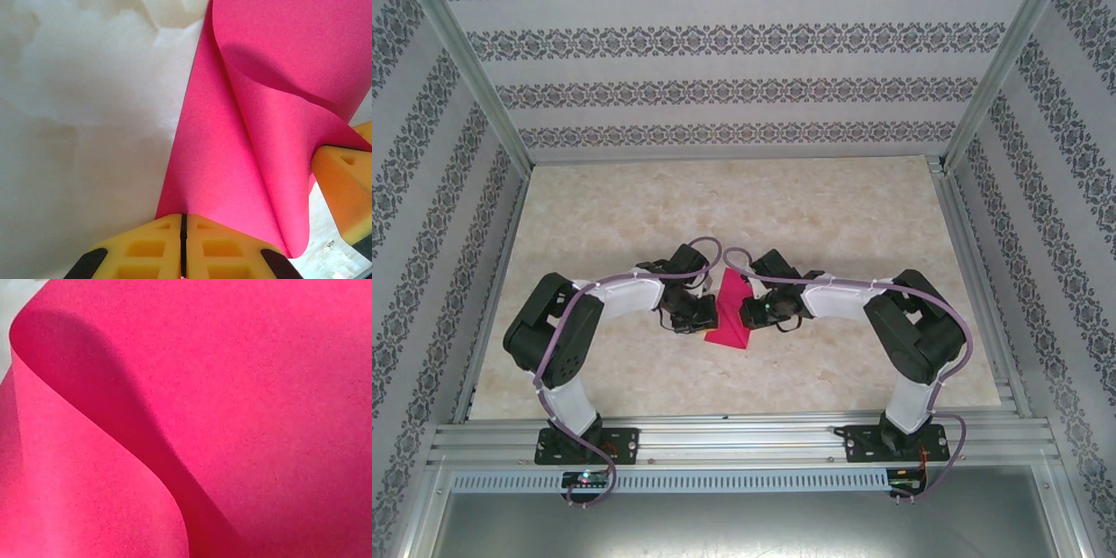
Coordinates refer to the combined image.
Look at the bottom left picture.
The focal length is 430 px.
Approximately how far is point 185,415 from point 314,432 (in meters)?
0.027

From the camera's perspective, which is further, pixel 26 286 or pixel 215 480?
pixel 26 286

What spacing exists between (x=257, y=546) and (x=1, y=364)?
8.0cm

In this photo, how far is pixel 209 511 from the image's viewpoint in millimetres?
89

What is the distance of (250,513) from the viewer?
0.085 m

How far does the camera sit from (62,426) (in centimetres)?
10.4

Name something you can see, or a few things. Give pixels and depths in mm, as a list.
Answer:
- sheet [304,389]: 81 mm

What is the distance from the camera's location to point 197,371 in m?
0.090

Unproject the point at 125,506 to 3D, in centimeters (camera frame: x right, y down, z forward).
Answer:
(-1.4, 2.0, 9.7)

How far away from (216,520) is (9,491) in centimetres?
6.0

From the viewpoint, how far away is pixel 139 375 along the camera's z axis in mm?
95

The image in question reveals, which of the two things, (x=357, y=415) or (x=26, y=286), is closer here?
(x=357, y=415)

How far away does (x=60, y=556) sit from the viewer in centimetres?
10.4

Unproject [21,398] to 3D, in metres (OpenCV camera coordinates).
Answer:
(-0.042, -0.005, 0.109)

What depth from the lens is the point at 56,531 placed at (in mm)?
105

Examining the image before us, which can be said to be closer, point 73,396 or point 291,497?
point 291,497

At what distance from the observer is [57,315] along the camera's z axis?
0.341 feet

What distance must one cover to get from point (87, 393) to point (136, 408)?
0.013m
